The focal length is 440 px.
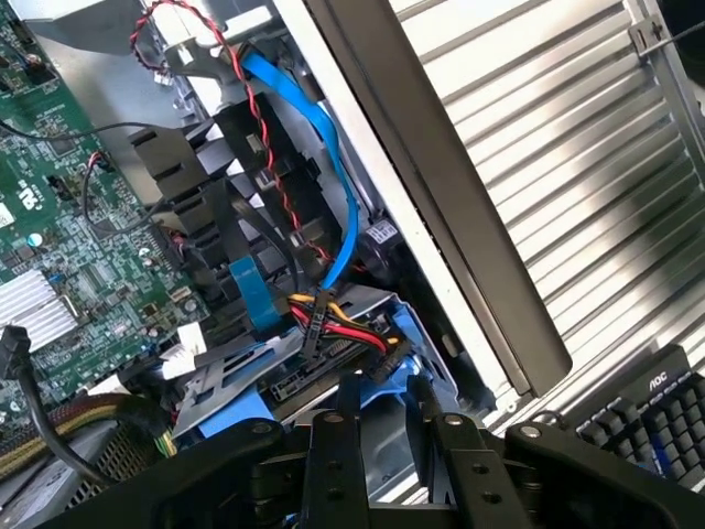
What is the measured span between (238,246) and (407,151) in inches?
3.18

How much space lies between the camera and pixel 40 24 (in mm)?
208

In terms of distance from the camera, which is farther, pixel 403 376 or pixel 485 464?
pixel 403 376

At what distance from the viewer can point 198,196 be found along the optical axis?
9.17 inches

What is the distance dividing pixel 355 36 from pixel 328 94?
0.026 metres

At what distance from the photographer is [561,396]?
410 mm

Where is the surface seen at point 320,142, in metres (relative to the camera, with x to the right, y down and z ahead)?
(-0.018, -0.070, 0.240)

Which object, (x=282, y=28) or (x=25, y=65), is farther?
(x=25, y=65)

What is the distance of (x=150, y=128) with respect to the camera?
0.224m

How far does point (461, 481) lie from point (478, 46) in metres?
0.395

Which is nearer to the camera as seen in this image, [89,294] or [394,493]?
[394,493]

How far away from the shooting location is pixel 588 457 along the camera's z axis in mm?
89

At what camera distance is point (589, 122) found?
0.419m

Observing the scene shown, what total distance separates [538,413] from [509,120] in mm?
272

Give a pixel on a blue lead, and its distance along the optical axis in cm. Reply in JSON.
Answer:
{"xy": [288, 88], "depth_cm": 18.0}

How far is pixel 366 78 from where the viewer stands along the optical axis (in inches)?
6.88

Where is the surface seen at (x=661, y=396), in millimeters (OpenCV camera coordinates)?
(291, 120, 403)

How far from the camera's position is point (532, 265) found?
1.322ft
